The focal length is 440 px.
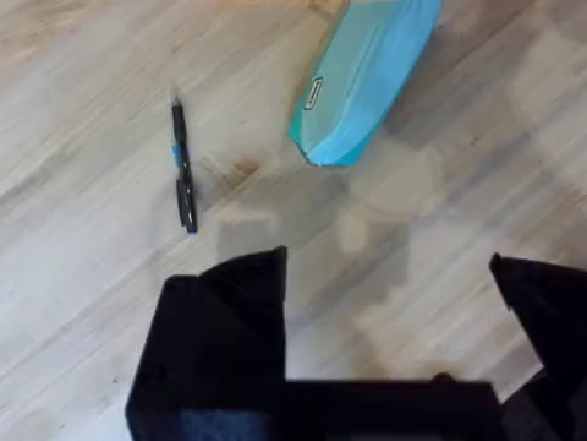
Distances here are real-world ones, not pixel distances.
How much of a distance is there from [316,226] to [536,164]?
0.24 m

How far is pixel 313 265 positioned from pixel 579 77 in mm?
345

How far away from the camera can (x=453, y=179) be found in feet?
1.54

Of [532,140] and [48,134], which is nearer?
[48,134]

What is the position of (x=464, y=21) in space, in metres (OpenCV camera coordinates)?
(0.176, -0.206, 0.465)

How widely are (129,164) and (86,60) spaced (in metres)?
0.11

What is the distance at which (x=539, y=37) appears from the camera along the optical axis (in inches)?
18.61

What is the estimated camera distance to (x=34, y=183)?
0.43 meters

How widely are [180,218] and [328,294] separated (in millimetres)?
169

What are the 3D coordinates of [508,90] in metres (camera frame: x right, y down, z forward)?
(0.225, -0.137, 0.472)

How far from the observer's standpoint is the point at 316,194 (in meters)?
0.46

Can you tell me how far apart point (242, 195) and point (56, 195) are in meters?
0.18

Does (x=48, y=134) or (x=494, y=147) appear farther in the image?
(x=494, y=147)

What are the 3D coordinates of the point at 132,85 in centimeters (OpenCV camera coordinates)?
(-15.8, -13.2, 43.6)

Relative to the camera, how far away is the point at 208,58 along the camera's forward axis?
442 mm

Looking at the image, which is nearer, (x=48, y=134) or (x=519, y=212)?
(x=48, y=134)

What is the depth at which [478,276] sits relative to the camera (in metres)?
0.48

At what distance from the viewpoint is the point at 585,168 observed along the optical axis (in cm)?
48.3

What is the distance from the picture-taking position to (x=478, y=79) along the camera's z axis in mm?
468

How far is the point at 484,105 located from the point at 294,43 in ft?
0.69

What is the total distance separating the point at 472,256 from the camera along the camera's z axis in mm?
476
